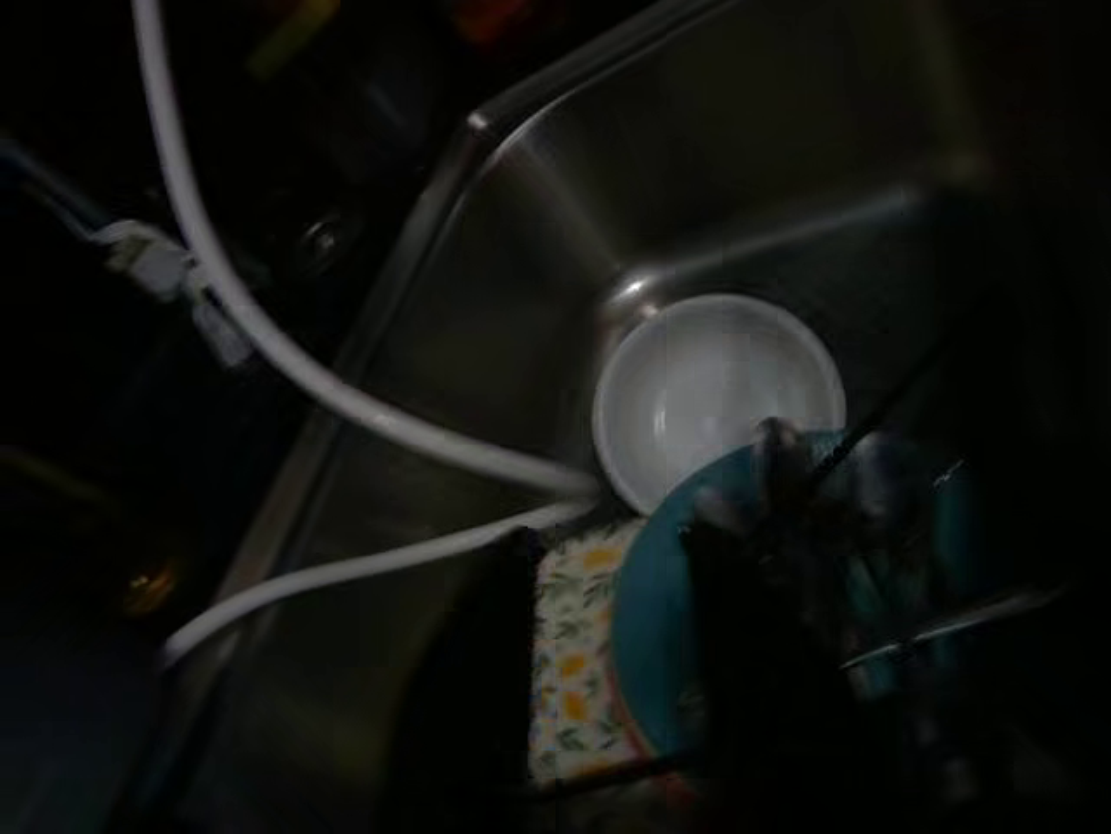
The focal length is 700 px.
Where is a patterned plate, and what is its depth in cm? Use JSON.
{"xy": [580, 643], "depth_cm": 40.3}
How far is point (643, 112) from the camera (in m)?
0.467
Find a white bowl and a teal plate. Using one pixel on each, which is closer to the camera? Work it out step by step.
White bowl: pixel (717, 393), depth ~ 44.5 cm
Teal plate: pixel (655, 600), depth ~ 38.8 cm
Depths: 38.8 < 44.5
Answer: teal plate
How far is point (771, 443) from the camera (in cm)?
39.9
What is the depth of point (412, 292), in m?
0.428
